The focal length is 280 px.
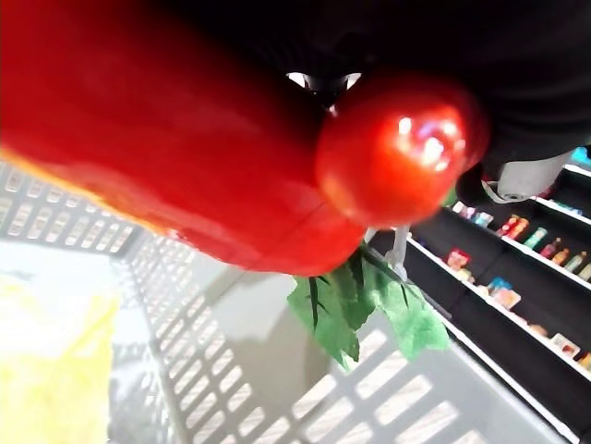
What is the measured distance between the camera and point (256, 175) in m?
0.061

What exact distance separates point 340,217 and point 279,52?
0.039m

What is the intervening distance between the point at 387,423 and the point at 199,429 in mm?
153

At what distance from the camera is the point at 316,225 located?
6.9 centimetres

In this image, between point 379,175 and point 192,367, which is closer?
point 379,175

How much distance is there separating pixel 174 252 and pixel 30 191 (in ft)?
0.394

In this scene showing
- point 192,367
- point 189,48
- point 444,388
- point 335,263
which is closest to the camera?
point 189,48

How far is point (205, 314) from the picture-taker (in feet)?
0.776

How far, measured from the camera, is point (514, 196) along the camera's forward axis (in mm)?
87

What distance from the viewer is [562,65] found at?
0.041 meters

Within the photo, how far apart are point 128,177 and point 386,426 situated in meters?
0.153

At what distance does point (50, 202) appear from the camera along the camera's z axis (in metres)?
0.239

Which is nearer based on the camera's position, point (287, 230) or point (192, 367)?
point (287, 230)

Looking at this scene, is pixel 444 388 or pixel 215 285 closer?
pixel 444 388

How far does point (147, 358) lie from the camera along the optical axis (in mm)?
251

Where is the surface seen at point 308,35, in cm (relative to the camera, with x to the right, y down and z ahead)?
(0.1, -3.7, 5.4)

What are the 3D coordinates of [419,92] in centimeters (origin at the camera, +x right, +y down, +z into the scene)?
(2.1, -2.5, 5.0)

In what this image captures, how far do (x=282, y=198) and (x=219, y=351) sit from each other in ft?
0.643

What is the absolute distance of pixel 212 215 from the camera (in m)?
0.065

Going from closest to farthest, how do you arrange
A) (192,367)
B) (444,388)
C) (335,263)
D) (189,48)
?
(189,48), (335,263), (444,388), (192,367)

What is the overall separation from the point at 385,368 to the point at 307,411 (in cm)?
5.7

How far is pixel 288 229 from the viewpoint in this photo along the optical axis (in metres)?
0.069

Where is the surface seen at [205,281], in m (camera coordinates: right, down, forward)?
(-0.086, 0.045, 0.244)
